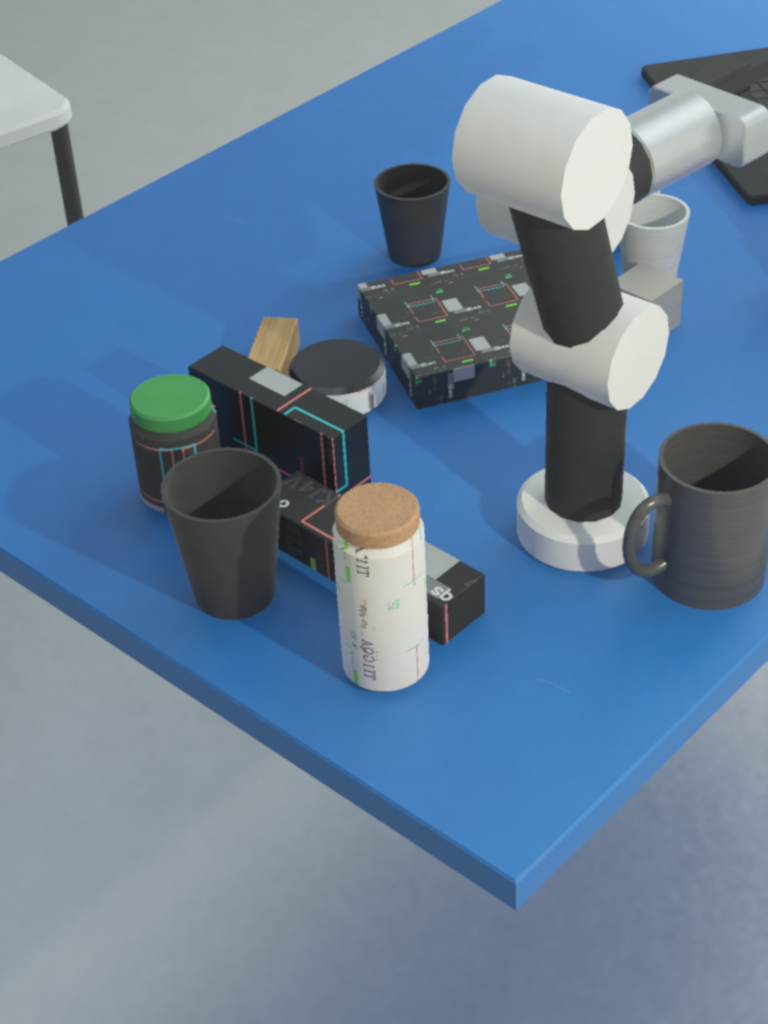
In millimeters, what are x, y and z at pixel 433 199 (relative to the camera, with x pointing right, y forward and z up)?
(47, 1667, 298)

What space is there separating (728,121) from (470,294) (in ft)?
1.173

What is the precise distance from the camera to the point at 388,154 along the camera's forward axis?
1.907 m

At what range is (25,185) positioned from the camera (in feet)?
11.084

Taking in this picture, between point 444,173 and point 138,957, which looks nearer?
point 444,173

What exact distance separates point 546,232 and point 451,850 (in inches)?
16.25

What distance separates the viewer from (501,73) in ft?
6.730

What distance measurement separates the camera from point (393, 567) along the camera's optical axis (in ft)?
3.890

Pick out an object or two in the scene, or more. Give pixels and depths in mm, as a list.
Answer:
- box [285, 421]: 1398 mm

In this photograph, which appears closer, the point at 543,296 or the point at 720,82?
the point at 543,296

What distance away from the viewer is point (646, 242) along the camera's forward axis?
5.274 ft

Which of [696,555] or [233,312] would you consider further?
[233,312]

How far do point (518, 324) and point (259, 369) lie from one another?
269 millimetres

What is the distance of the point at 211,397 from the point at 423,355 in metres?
0.201

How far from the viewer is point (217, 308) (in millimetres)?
1678

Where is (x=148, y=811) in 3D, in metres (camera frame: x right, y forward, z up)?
(-0.286, 2.123, -0.363)

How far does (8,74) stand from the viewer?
8.828 ft

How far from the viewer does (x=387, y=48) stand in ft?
12.443
